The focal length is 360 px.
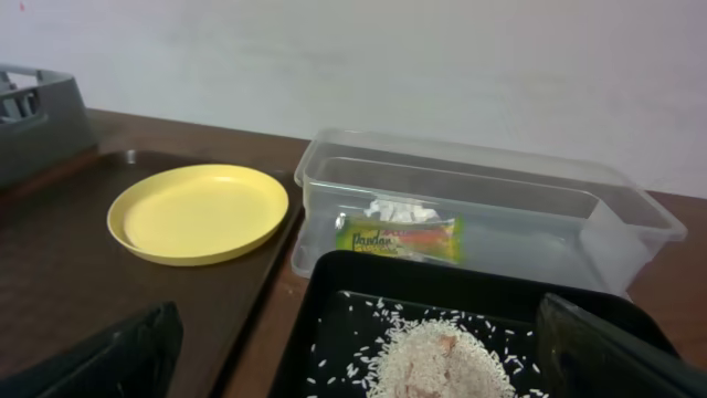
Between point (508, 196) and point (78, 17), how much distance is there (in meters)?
0.723

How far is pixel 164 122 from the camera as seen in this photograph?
64.2cm

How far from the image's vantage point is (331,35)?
53.4cm

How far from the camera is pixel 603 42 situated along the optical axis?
476mm

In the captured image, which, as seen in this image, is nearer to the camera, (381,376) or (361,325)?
(381,376)

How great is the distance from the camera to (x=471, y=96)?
54.0 cm

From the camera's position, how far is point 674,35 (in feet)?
1.505

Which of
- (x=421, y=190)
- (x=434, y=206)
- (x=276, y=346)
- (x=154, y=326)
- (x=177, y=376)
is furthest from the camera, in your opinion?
(x=421, y=190)

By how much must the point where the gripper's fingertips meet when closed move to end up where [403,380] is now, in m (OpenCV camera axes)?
(0.037, 0.093, 0.153)

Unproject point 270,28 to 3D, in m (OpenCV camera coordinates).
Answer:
(-0.122, -0.258, 0.545)

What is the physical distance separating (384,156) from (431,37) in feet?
0.752

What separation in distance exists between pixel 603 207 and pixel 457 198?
0.145m

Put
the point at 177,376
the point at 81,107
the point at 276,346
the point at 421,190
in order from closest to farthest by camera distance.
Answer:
the point at 177,376
the point at 276,346
the point at 421,190
the point at 81,107

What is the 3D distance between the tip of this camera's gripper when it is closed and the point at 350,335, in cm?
20.3

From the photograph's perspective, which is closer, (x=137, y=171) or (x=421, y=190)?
(x=421, y=190)

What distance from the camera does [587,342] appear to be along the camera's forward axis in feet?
0.245

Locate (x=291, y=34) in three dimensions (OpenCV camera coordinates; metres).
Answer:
(-0.090, -0.247, 0.545)

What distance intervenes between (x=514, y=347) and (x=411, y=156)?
0.684 feet

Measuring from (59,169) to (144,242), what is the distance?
0.783 ft

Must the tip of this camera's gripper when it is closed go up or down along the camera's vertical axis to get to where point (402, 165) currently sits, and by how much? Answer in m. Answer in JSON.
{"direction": "up", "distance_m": 0.070}

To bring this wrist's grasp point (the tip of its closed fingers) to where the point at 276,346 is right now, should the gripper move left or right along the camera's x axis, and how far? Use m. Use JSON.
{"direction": "left", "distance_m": 0.056}

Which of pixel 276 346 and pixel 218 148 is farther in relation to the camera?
pixel 218 148

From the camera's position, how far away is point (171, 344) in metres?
0.091

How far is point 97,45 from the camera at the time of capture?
0.610m

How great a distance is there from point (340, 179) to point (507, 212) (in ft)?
0.578

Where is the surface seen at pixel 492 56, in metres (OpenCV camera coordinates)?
(0.202, -0.200, 0.509)

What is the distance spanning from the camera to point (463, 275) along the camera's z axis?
29.6 centimetres
